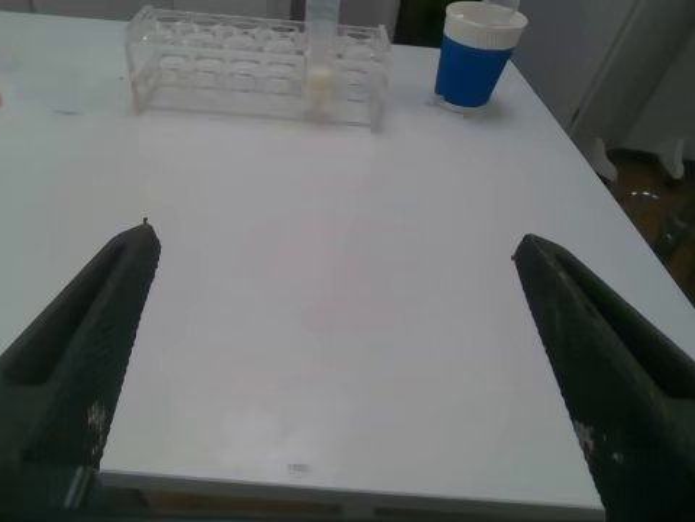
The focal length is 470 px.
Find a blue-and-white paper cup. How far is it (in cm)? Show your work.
Position in the image: (485, 26)
Edge pixels: (441, 52), (505, 62)
Span in the image = √((505 − 441)² + (62 − 52)²) = 65 px
Physical span ≈ 6.2 cm
Depth = focal length × physical span / span in the image = 470 × 6.2 / 65 = 44.8 cm
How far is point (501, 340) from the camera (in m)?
0.281
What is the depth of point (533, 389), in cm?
25.8
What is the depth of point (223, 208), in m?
0.354
